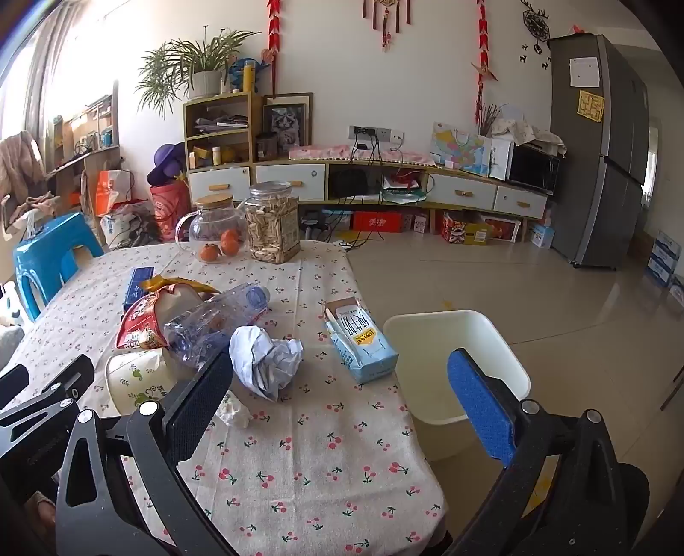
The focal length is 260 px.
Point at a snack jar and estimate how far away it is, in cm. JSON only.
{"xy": [272, 213], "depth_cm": 46.4}
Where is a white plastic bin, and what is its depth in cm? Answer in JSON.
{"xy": [423, 340], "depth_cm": 49.4}
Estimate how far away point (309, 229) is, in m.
1.348
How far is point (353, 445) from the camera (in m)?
0.218
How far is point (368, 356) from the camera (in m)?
0.293
